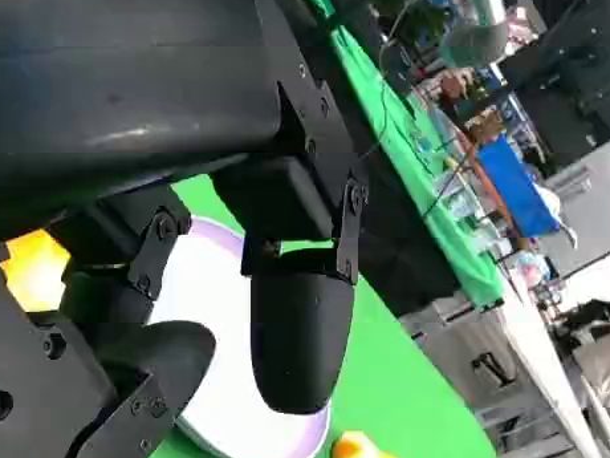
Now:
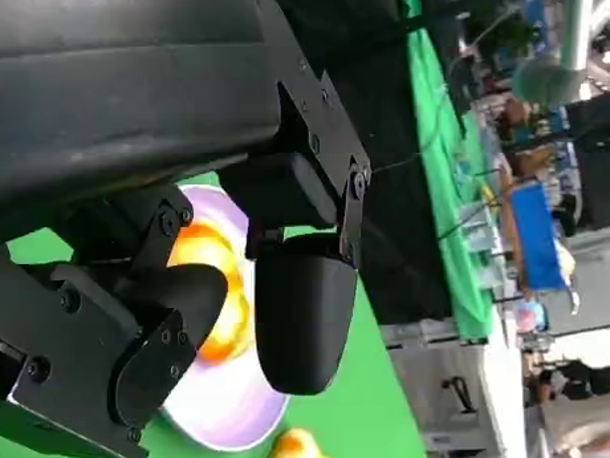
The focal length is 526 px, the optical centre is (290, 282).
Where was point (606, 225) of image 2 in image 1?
[575, 159]
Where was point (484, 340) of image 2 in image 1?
[500, 301]
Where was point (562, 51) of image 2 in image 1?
[478, 11]
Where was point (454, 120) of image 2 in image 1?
[399, 103]
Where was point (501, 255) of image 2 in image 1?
[487, 218]
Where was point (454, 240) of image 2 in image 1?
[438, 214]
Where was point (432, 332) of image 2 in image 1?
[447, 310]
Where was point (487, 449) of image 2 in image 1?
[538, 409]
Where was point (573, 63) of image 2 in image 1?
[492, 18]
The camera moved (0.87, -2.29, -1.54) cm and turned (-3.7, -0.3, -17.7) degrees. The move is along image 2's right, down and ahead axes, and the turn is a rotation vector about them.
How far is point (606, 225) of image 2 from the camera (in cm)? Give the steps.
Same point in image 1: (575, 159)
Lens distortion: small
Without the rotation = (575, 159) rotated by (3.7, 0.3, 17.7) degrees = (611, 218)
Shift in y = 218 − 225 = -7 px, too small to triangulate
Depth by eye ≈ 218.8 cm
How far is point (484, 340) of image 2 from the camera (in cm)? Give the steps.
Same point in image 1: (500, 301)
Lens distortion: small
Without the rotation = (500, 301) rotated by (3.7, 0.3, 17.7) degrees = (492, 331)
Shift in y = 331 − 340 = -9 px, too small to triangulate
Depth by eye ≈ 117.3 cm
